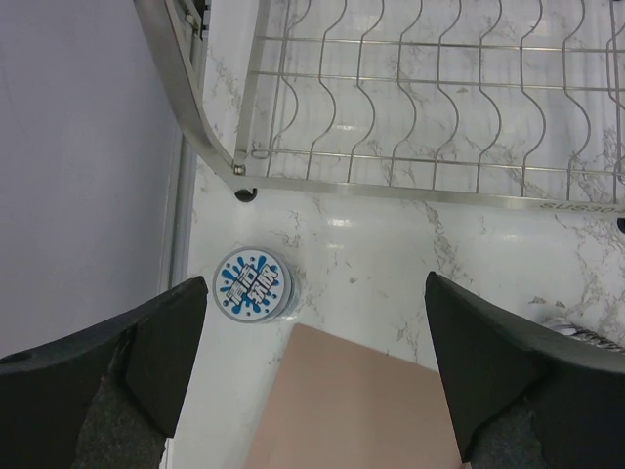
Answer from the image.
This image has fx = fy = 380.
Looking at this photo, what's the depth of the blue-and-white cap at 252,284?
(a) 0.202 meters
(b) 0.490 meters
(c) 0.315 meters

c

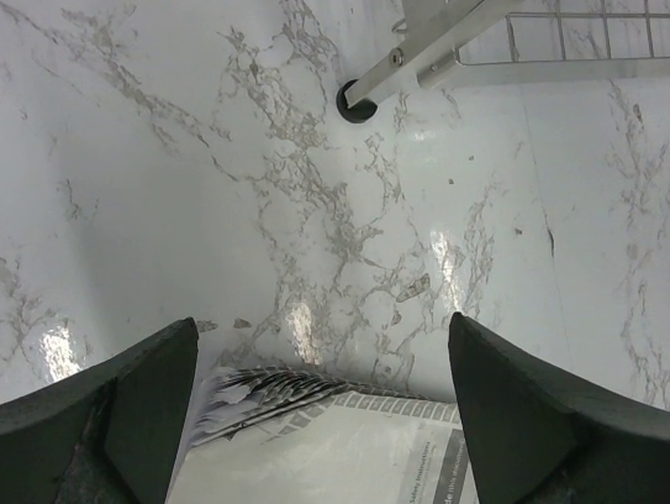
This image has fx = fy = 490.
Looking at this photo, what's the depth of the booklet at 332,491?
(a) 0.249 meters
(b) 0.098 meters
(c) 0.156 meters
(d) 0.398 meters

a

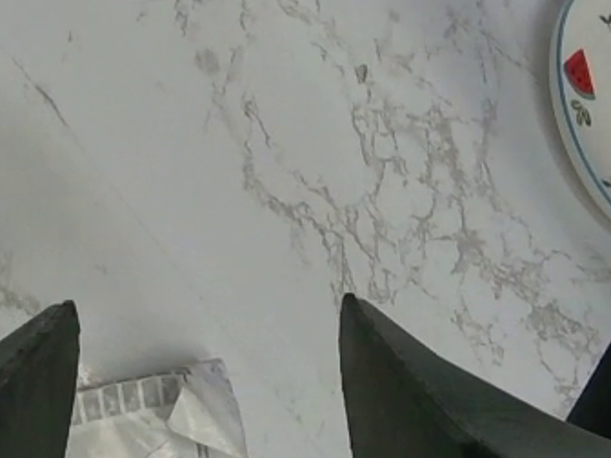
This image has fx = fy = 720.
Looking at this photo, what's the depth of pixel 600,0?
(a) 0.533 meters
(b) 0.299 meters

a

